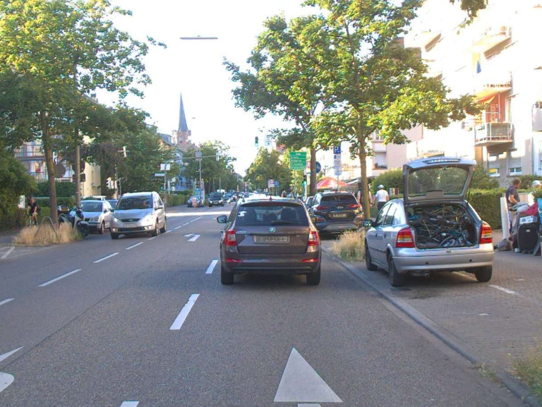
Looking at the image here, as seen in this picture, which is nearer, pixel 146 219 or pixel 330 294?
pixel 330 294

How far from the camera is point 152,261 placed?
16654 mm

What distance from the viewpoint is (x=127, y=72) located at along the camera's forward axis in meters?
25.8

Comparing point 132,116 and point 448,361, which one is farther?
point 132,116

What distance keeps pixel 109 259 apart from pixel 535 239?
33.3ft

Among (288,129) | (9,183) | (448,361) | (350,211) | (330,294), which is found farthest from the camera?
(288,129)

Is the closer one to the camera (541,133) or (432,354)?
(432,354)

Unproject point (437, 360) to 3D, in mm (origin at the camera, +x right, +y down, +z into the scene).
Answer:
(1543, 1383, 6734)

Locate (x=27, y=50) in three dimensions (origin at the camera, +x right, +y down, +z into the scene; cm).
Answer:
(-838, -502, 2473)

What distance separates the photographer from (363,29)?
703 inches

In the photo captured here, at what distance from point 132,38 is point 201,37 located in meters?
5.29

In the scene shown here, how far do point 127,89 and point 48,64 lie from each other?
144 inches

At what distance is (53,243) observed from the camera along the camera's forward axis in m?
26.3

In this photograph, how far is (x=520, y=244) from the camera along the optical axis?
1658 centimetres

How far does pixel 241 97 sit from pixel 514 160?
15854 millimetres

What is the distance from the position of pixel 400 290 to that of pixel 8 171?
24.1 meters

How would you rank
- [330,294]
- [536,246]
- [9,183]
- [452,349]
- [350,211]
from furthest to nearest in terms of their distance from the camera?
[9,183]
[350,211]
[536,246]
[330,294]
[452,349]

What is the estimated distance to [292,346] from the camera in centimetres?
735

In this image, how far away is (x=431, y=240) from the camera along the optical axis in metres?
12.1

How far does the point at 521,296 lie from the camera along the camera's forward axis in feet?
33.6

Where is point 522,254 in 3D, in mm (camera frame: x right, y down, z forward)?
(5447, 1060, 15743)

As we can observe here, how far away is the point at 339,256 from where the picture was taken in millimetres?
17961

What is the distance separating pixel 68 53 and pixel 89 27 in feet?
11.1
